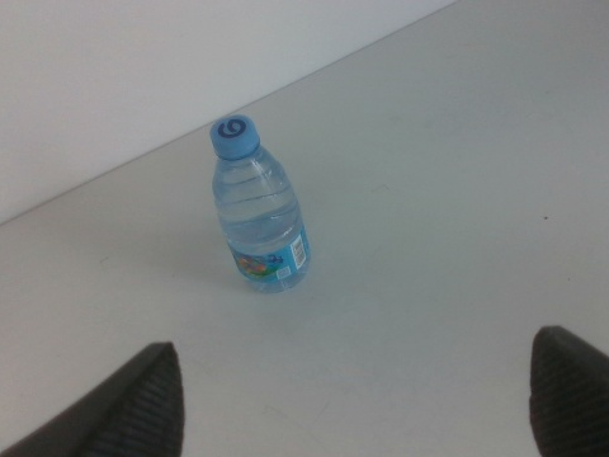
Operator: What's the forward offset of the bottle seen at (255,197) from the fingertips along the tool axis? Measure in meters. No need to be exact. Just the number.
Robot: 0.30
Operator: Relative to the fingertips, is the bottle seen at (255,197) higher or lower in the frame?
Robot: higher
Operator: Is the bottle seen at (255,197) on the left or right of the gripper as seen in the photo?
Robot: left
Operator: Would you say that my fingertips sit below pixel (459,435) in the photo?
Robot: no
